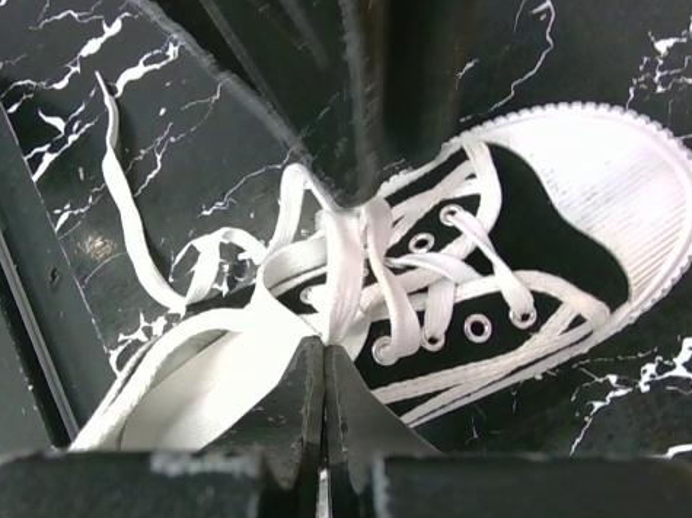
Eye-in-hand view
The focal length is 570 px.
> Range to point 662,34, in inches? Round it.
9 inches
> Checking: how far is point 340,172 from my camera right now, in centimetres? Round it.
14 centimetres
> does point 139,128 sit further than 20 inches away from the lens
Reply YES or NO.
NO
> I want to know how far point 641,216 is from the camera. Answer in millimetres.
184 millimetres
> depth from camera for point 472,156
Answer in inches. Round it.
8 inches
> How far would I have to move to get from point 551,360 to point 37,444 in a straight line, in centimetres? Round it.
24 centimetres
